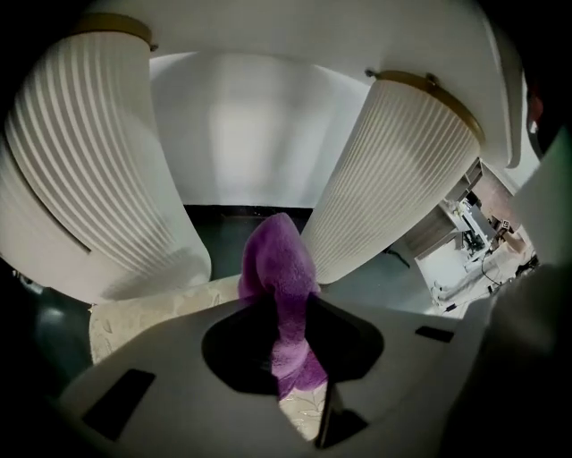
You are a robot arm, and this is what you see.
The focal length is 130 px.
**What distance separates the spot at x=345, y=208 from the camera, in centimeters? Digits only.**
34.7

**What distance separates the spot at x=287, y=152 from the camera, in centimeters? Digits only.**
53.1

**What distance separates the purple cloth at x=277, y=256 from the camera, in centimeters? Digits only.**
9.8

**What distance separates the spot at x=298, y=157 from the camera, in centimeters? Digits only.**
55.6

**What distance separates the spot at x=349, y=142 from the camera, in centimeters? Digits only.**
28.4

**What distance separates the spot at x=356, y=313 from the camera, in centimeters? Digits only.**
6.0

